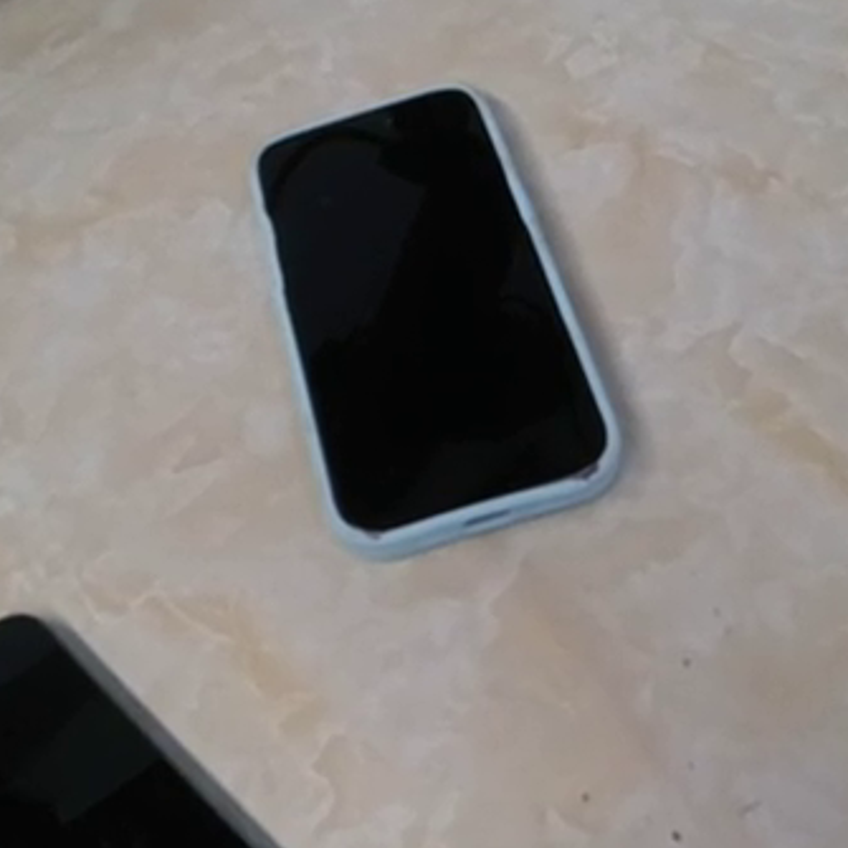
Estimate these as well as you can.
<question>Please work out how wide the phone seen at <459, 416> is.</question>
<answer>roughly 7.5 cm</answer>
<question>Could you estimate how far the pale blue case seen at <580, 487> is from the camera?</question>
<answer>Roughly 31.2 cm from the viewpoint.</answer>
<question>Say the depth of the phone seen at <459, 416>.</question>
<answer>It's about 32.5 cm away.</answer>
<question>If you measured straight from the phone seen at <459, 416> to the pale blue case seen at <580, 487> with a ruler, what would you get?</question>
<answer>approx 3.7 cm</answer>
